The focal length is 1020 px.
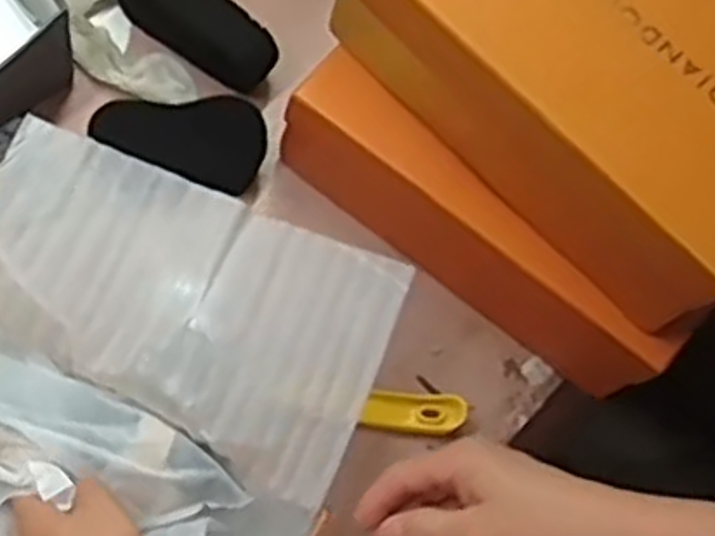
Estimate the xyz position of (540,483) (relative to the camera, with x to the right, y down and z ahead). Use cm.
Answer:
(8.7, 10.7, 53.1)

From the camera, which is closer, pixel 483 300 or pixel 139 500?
pixel 139 500

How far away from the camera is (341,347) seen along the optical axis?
0.626 meters

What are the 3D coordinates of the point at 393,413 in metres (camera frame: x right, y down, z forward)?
(0.022, 0.101, 0.723)

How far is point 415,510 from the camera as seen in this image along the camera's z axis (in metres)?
0.551

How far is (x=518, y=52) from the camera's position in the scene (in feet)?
2.010

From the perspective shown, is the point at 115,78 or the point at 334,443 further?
the point at 115,78

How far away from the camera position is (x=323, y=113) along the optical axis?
0.696 m

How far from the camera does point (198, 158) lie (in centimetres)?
73.5

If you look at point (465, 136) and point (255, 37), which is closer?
point (465, 136)

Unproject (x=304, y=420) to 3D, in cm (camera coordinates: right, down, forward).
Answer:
(-3.2, 9.0, 60.9)

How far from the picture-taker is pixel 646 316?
26.31 inches

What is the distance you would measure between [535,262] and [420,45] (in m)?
0.154

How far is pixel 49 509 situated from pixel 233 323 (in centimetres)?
15.7

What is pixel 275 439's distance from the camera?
601 mm

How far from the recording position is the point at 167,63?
2.532 ft

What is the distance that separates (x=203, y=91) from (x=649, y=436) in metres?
0.814

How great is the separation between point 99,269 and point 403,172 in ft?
0.681

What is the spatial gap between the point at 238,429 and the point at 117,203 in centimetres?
16.1

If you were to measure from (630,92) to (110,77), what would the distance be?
0.358m

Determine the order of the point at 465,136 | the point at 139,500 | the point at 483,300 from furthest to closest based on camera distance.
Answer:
the point at 483,300 → the point at 465,136 → the point at 139,500

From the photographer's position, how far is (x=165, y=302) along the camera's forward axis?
616 millimetres

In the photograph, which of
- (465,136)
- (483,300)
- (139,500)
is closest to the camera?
(139,500)
